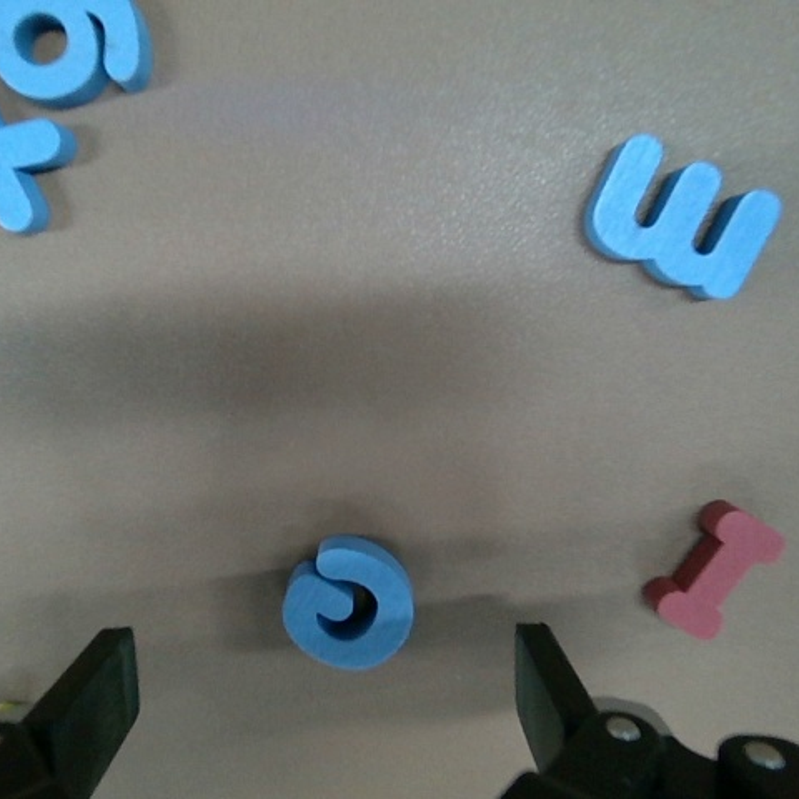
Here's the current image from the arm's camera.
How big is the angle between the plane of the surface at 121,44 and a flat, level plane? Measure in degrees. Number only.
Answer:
2
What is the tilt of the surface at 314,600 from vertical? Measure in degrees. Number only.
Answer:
85
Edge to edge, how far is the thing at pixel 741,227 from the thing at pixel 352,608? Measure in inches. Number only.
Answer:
3.4
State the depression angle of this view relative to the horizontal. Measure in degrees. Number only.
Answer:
79
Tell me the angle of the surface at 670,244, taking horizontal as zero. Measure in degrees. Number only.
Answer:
1
